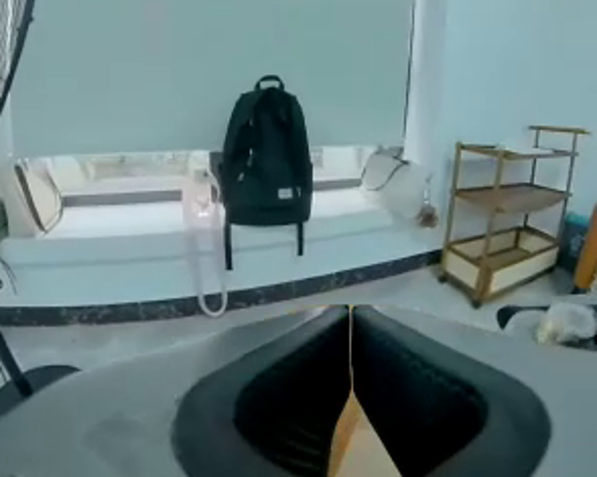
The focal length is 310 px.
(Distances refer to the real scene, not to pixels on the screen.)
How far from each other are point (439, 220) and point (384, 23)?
92.8 centimetres

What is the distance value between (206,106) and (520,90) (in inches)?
58.97

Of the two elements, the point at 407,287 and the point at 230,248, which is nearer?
the point at 230,248

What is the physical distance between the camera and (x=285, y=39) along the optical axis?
95.8 cm

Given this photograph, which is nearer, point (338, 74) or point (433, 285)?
point (338, 74)

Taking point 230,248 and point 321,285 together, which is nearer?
point 230,248

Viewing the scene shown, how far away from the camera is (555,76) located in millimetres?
1218

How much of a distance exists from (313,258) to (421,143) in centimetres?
69.0

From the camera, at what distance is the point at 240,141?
38.31 inches

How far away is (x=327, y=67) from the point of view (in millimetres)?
1055

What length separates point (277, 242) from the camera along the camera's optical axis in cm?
112.7

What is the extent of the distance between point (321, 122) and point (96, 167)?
95.8 cm

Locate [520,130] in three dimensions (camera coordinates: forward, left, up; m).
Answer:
(1.283, -1.169, 0.517)

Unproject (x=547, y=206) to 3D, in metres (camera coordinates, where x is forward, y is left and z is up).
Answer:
(1.058, -1.050, 0.086)

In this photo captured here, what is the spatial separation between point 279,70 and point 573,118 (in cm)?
164.4

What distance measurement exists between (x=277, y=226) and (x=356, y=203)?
374 millimetres

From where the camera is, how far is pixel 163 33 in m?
0.84

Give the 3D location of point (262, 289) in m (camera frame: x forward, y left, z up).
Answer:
(1.208, 0.136, -0.195)

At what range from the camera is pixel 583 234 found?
118.2cm

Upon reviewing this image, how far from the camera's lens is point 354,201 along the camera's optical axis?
4.205 feet

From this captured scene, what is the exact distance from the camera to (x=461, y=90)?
1073 millimetres
